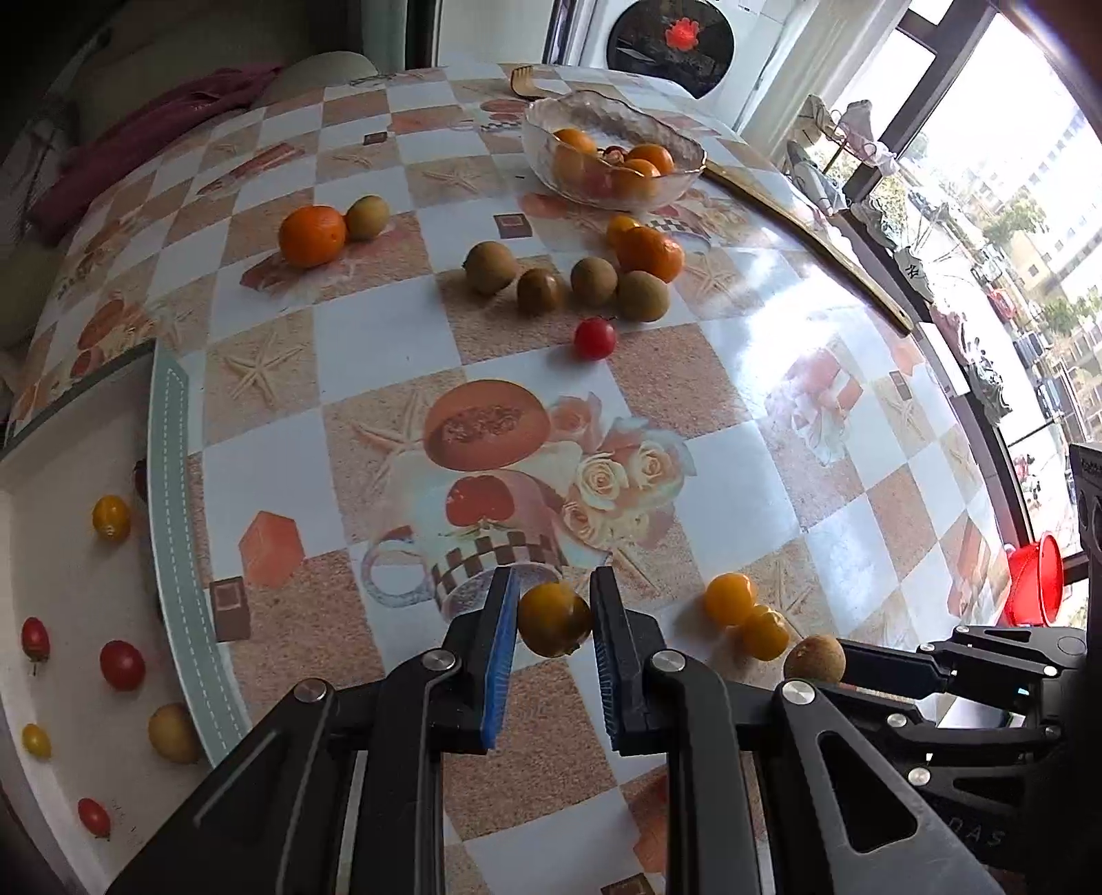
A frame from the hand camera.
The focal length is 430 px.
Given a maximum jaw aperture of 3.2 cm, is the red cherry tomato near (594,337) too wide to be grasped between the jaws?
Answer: No.
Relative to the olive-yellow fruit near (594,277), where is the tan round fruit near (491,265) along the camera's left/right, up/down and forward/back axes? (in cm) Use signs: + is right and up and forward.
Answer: -4.9, +0.3, -0.8
